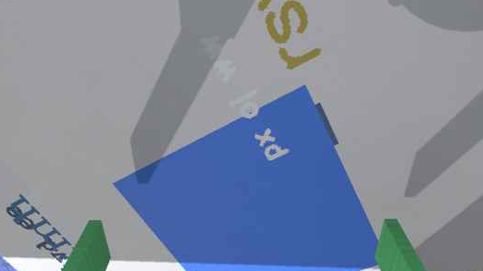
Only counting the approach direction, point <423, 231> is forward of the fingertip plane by 1.2 centimeters.
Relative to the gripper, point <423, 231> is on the right.
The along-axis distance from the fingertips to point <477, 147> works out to 1.2 centimeters.
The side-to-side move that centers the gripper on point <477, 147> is 7.4 centimeters right.
